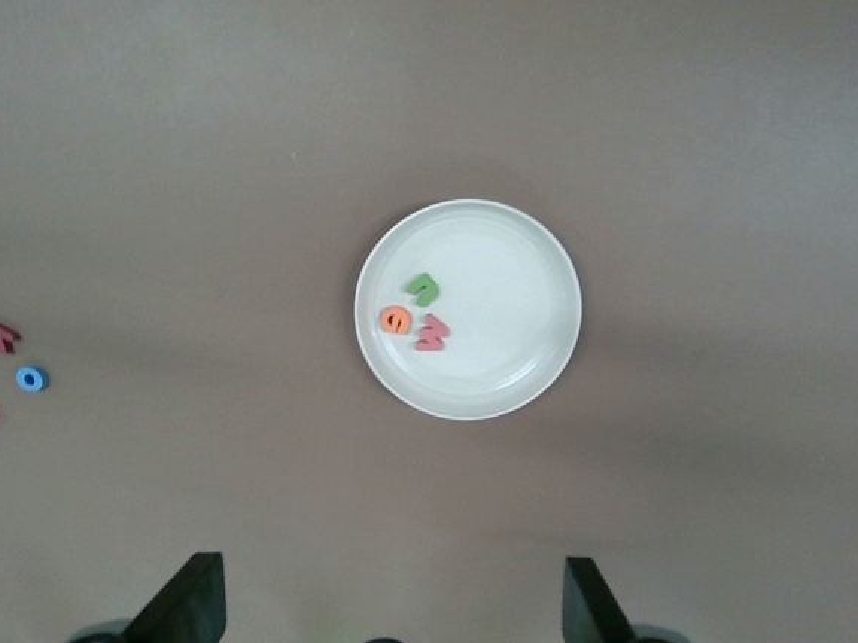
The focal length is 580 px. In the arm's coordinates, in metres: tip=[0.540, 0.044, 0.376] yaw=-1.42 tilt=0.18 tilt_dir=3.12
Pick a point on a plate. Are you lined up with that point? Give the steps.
Plate: at (474, 264)
Going straight down, the gripper lands at: (433, 306)
Offset right in the image ~ 0.037 m
Offset up in the image ~ 0.038 m
Image right, in the arm's axes = (cos(yaw), sin(yaw)) = (cos(-1.42), sin(-1.42)) = (0.150, -0.989)
Image up, in the arm's axes = (-sin(yaw), cos(yaw)) = (0.989, 0.150)
Move = offset right * image right + offset up * image up = 0.037 * (0.150, -0.989) + 0.038 * (0.989, 0.150) = (0.043, -0.031) m
New position = tip + move = (0.540, 0.044) + (0.043, -0.031) = (0.583, 0.013) m
Length of the move = sqrt(0.043**2 + (-0.031)**2) = 0.053 m
Lined up (within 0.02 m)? 0.053 >= 0.02, so no
